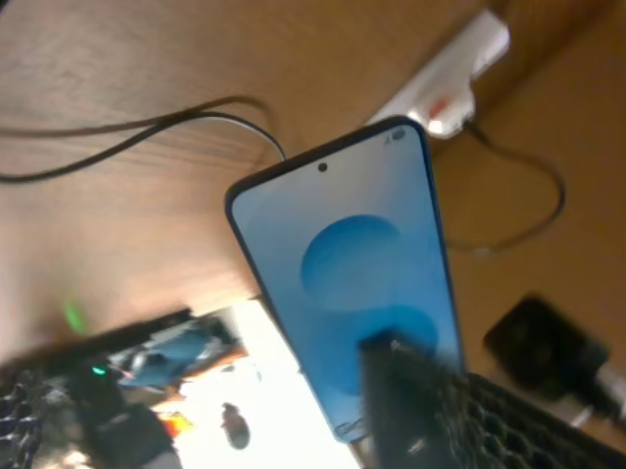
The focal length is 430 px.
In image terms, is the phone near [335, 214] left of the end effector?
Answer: No.
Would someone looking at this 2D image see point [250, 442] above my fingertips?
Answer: No.
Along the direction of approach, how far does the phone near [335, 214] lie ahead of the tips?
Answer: That'd be 7.8 centimeters.
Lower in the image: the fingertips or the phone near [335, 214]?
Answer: The fingertips are lower in the image.
